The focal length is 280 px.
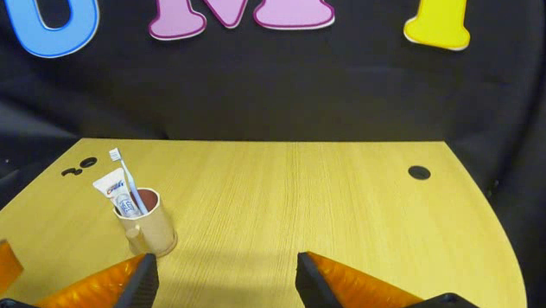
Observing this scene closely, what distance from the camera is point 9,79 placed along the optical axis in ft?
1.603

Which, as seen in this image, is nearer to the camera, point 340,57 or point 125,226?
point 125,226

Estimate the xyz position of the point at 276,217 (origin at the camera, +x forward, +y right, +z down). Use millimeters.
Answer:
(483, 8, 128)

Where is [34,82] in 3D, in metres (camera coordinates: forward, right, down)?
(0.526, -0.638, -0.217)

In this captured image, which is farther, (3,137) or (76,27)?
(3,137)

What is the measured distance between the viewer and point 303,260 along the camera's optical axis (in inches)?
5.47

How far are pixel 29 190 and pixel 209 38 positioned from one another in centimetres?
64.7

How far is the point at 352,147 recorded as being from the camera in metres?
0.653

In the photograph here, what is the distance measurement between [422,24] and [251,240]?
1.843ft

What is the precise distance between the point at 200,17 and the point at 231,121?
0.287 m

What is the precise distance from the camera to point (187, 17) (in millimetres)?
438

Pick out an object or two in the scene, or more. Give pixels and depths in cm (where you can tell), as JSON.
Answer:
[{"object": "cup", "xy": [150, 229], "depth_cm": 36.6}, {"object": "toothpaste", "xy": [112, 189]}]

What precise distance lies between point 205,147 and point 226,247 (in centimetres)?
33.7

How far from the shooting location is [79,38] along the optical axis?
0.437m

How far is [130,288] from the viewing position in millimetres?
98

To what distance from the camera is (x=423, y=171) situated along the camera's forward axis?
557 mm

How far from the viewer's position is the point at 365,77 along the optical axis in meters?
0.542

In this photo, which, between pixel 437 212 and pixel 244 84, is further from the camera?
pixel 244 84
